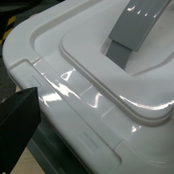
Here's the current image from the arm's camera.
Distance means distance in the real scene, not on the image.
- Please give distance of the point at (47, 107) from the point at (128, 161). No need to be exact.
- ~2 inches
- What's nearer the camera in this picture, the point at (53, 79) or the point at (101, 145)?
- the point at (101, 145)
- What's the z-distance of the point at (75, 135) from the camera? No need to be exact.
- ~4 inches
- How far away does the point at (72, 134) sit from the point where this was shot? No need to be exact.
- ~4 inches
